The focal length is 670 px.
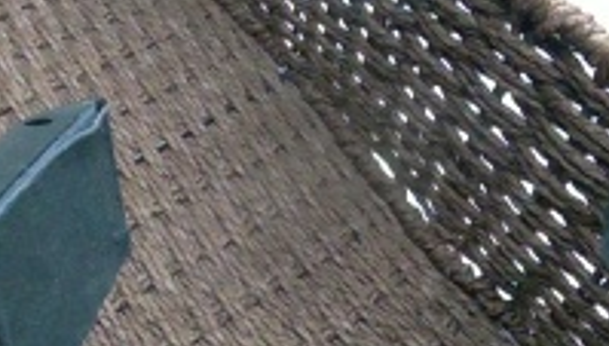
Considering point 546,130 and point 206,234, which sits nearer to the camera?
point 546,130

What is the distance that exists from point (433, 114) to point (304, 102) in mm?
82

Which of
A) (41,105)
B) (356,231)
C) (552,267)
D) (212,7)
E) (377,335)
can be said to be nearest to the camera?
(552,267)

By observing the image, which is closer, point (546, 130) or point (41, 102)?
point (546, 130)

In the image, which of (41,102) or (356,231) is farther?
(41,102)

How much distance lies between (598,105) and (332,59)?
122 mm

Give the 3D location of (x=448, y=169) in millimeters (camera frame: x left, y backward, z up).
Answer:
(-50, -228, 1)

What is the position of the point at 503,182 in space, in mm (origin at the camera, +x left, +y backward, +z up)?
(-62, -206, -3)

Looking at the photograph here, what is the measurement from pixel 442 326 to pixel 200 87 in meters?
0.142

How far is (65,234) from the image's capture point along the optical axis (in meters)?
0.091

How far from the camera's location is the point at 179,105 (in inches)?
11.18

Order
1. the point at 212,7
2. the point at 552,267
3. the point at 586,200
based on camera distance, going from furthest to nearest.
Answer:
the point at 212,7 > the point at 552,267 > the point at 586,200

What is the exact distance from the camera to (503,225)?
0.710 feet

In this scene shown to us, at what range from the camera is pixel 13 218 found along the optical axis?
78 mm

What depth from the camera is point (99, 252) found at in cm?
10.1

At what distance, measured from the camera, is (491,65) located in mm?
188

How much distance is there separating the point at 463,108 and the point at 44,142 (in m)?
0.144

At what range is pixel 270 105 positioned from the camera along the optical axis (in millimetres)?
287

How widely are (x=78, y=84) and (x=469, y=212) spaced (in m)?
0.171

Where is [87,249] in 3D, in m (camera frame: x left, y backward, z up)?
(0.031, -0.097, -0.011)

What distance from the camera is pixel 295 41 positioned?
281mm

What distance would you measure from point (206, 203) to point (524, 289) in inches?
4.76

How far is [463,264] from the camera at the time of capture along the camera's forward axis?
0.243m
